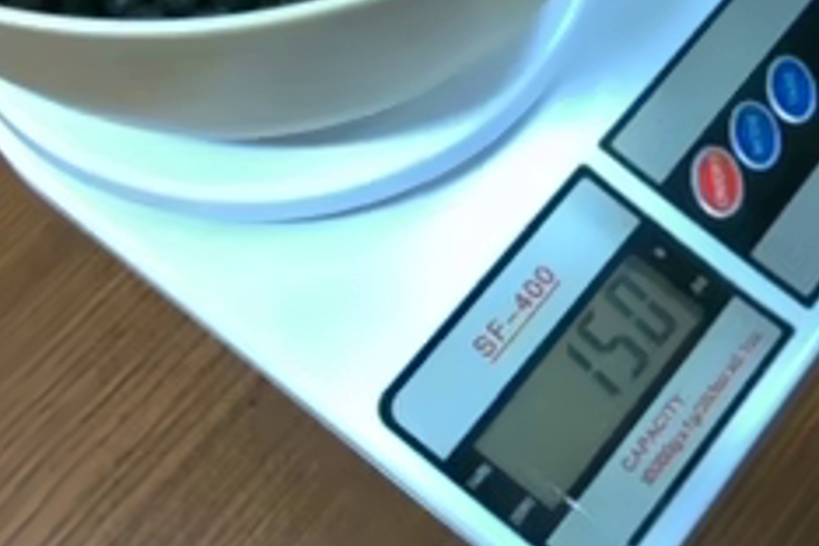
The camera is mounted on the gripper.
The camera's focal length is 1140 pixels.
Operator: What's the grasp width for the display?
Robot: 2.0 cm
Operator: Let me know the length of the display.
A. 5.0 cm
B. 1.5 cm
C. 2.2 cm
D. 3.3 cm
Robot: A
Operator: What's the depth of the white scale in this frame?
A. 23.0 cm
B. 2.5 cm
C. 11.0 cm
D. 5.2 cm
Robot: A
Operator: How far away from the viewer does the display sit?
A. 22.5 cm
B. 44.4 cm
C. 31.6 cm
D. 16.0 cm
Robot: A
